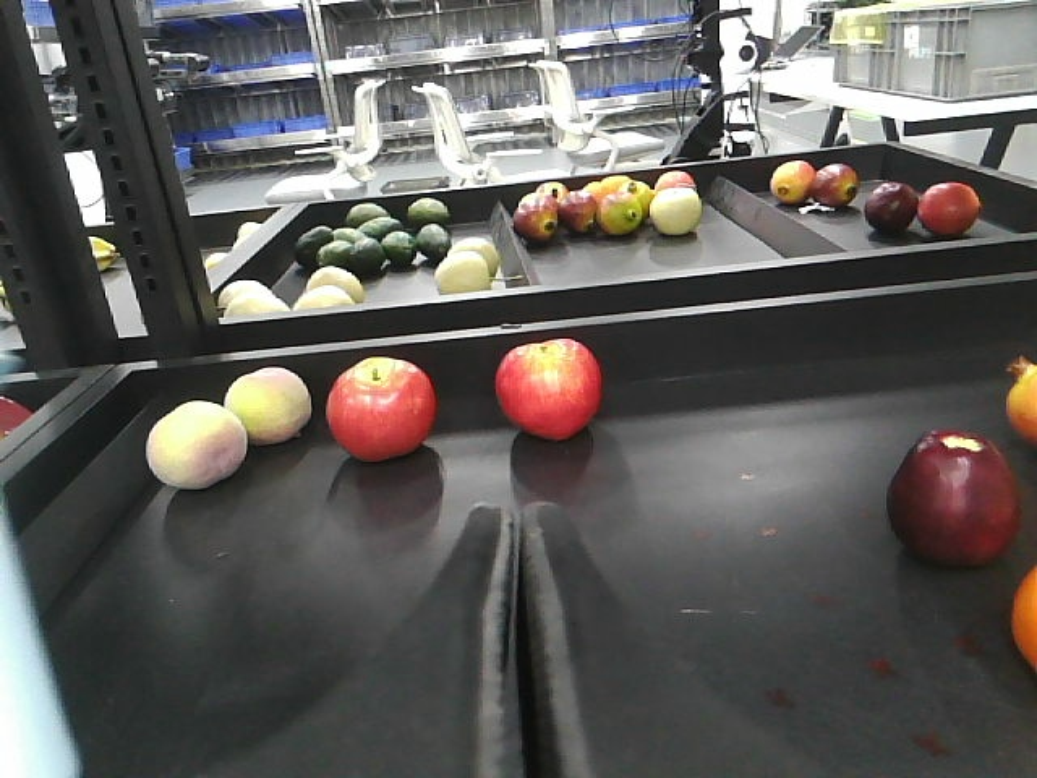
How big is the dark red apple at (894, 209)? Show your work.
True span ≈ 7.5 cm
Opposite edges: (874, 189), (910, 225)
Span in the image = √((910 − 874)² + (225 − 189)²) = 51 px
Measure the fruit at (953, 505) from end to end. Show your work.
True span ≈ 8.3 cm
Opposite edges: (953, 431), (953, 564)
Span in the image = 564 − 431 = 133 px
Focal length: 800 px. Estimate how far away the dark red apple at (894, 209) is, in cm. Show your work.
Distance from the camera = focal length × true span / span in the image = 800 × 7.5 / 51 = 117.6 cm
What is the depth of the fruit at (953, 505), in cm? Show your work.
Distance from the camera = focal length × true span / span in the image = 800 × 8.3 / 133 = 49.9 cm
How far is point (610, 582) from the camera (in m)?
0.548
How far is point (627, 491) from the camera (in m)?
0.652
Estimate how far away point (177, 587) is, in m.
0.596
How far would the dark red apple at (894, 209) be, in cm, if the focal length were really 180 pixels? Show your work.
Distance from the camera = focal length × true span / span in the image = 180 × 7.5 / 51 = 26.5 cm
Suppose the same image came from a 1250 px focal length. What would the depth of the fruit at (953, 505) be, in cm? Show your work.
Distance from the camera = focal length × true span / span in the image = 1250 × 8.3 / 133 = 78.0 cm
